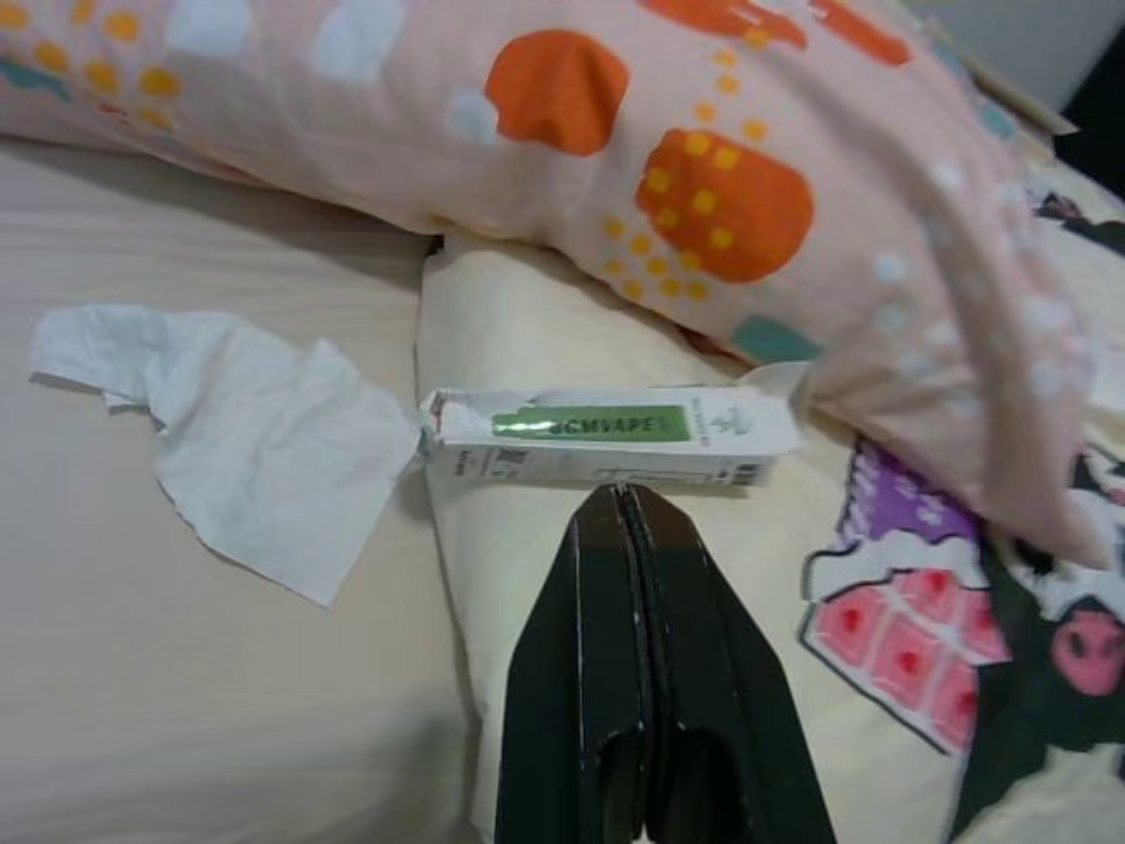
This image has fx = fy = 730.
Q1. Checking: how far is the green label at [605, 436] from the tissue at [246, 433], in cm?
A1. I'd say 14.8 centimeters.

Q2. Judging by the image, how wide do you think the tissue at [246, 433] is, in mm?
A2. I'd say 83 millimeters.

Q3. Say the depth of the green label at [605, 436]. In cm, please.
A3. It's 27.3 centimeters away.

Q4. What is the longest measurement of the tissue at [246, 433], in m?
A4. My estimate is 0.168 meters.

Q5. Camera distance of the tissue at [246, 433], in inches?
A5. About 11.7 inches from the camera.

